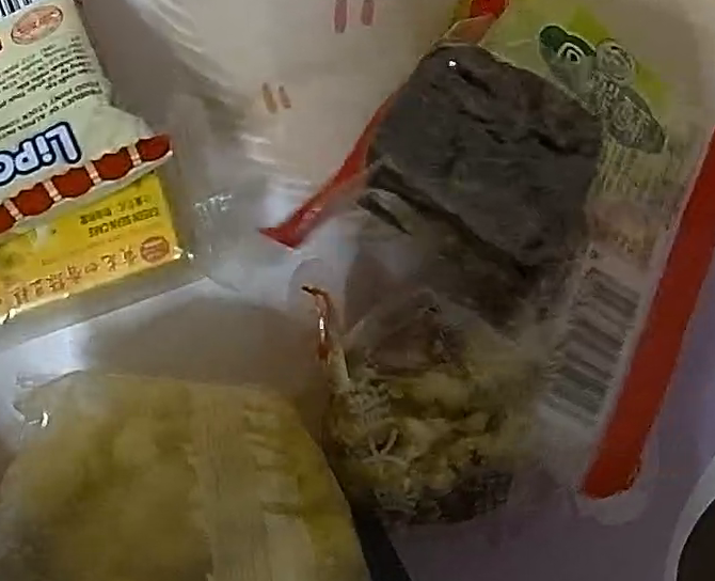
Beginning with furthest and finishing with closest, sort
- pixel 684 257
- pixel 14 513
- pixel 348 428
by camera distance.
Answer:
pixel 684 257 → pixel 348 428 → pixel 14 513

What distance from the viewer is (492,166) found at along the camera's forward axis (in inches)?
4.70

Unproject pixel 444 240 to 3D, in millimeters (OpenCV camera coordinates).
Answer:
(16, -9, 117)

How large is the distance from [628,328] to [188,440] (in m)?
0.09

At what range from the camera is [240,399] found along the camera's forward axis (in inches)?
4.32

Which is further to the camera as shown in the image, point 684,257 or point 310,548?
point 684,257

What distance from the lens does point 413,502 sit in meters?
0.11

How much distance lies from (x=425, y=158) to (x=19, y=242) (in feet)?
0.25

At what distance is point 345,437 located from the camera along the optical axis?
0.11 meters

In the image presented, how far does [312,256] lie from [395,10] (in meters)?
0.06

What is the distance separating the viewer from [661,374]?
12.8cm

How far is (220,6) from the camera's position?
0.456ft

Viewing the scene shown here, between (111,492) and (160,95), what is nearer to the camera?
(111,492)

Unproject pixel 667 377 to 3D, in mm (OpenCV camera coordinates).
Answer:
(67, 16, 129)

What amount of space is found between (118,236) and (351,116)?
2.35 inches

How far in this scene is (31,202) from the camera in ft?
0.32

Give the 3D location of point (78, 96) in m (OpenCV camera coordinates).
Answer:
(-0.046, -0.035, 0.103)

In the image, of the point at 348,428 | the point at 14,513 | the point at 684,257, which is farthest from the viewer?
the point at 684,257

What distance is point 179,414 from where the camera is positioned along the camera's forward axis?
10.3 cm

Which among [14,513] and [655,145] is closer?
[14,513]

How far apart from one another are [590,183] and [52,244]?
0.11 metres

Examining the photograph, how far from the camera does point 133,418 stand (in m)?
0.10

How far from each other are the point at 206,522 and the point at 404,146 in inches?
2.83
